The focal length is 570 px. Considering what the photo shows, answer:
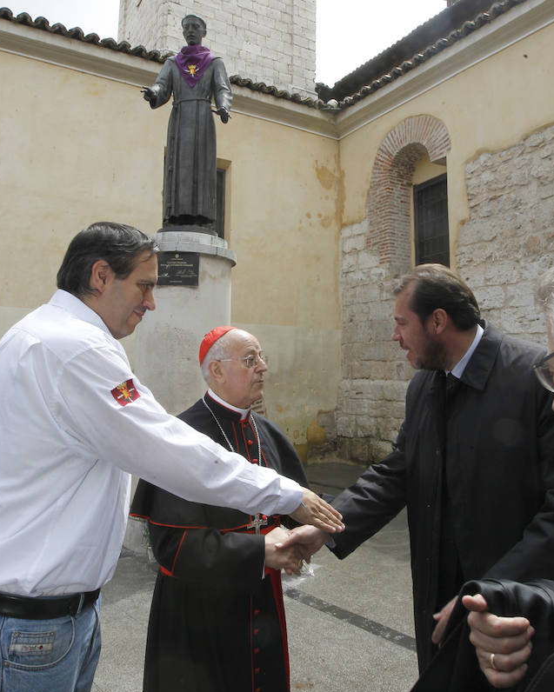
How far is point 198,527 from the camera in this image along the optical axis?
2033mm

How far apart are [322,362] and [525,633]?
962cm

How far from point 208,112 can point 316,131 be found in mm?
5621

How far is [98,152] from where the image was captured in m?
9.00

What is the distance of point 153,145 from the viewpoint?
30.8 ft

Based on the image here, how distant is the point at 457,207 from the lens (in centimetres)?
883

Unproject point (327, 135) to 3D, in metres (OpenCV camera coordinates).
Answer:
(0.98, -4.08, 11.13)

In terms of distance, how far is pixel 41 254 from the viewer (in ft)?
28.0

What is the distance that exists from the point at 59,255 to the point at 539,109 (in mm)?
7156

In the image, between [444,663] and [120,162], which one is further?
[120,162]

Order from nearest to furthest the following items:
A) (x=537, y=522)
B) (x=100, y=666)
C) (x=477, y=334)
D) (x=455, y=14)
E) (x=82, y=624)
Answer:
1. (x=82, y=624)
2. (x=537, y=522)
3. (x=477, y=334)
4. (x=100, y=666)
5. (x=455, y=14)

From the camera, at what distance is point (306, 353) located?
1058cm

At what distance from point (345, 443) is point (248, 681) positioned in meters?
8.65

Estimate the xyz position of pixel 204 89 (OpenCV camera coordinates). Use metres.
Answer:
(-0.73, -2.58, 5.78)

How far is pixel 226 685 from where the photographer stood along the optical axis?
1.98m

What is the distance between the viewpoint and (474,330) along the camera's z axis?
7.36ft

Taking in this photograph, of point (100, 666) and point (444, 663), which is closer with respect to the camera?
point (444, 663)

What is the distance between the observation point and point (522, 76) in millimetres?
7982

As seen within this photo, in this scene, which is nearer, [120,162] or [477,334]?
[477,334]

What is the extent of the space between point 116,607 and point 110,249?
3149 mm

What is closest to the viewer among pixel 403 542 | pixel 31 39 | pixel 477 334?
pixel 477 334

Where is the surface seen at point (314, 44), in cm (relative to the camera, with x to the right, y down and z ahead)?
(90, -725, 1386)

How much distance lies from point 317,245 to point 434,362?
347 inches
